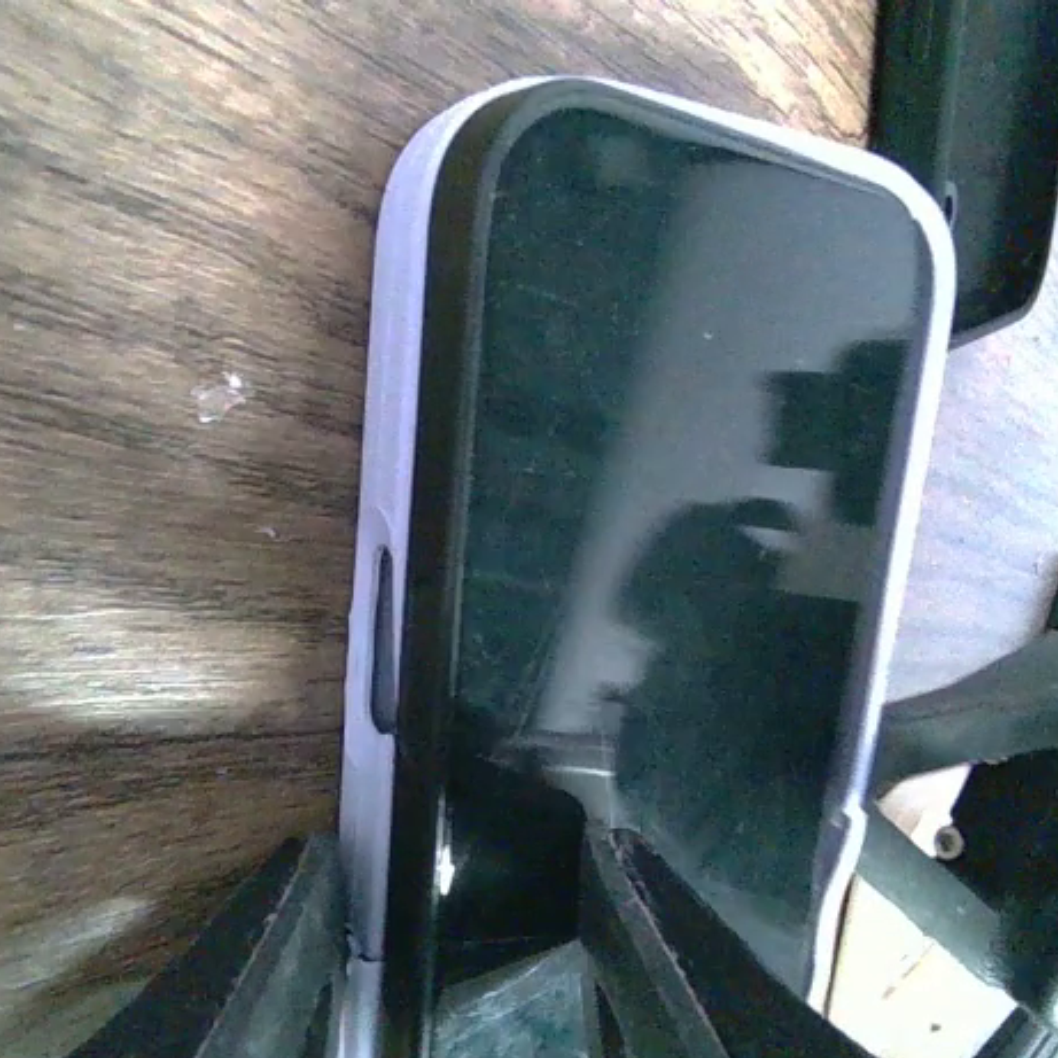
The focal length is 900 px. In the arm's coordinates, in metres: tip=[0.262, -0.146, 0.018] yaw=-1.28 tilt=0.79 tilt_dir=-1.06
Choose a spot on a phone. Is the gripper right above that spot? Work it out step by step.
Phone: pixel (662, 322)
Spot straight below the gripper: (460, 886)
Gap right in the picture ~ 0.023 m
Gap up in the picture ~ 0.058 m
Picture right, in the arm's axes = (cos(yaw), sin(yaw)) = (cos(-1.28), sin(-1.28)) = (0.287, -0.958)
Picture up, in the arm's axes = (-sin(yaw), cos(yaw)) = (0.958, 0.287)
Move = gap right * picture right + gap up * picture up = 0.023 * (0.287, -0.958) + 0.058 * (0.958, 0.287) = (0.062, -0.005) m
Target = tip + move = (0.262, -0.146) + (0.062, -0.005) = (0.324, -0.151) m
Distance to move = sqrt(0.062**2 + (-0.005)**2) = 0.062 m
Lined up (within 0.02 m)? 0.062 >= 0.02, so no
